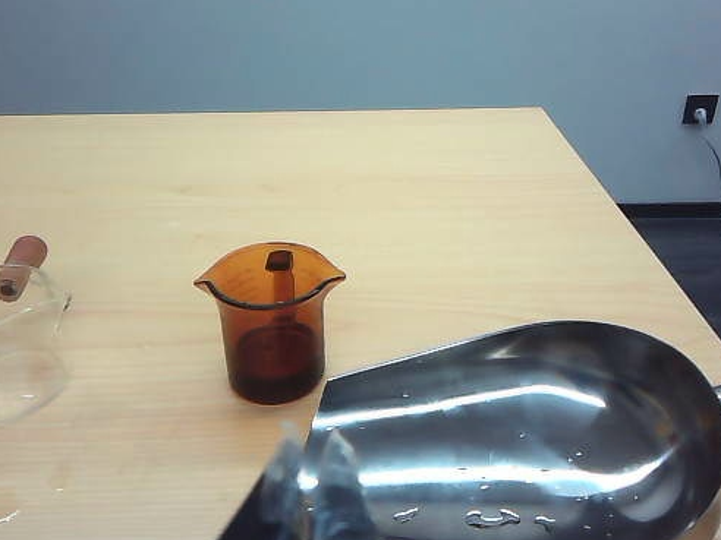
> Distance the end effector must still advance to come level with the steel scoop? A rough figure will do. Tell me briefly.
About 130 mm.
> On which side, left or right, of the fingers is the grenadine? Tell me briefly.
Looks like left.
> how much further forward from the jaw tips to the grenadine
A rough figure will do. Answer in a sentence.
The grenadine is 166 mm ahead.
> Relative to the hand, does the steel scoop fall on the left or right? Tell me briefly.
The steel scoop? right.
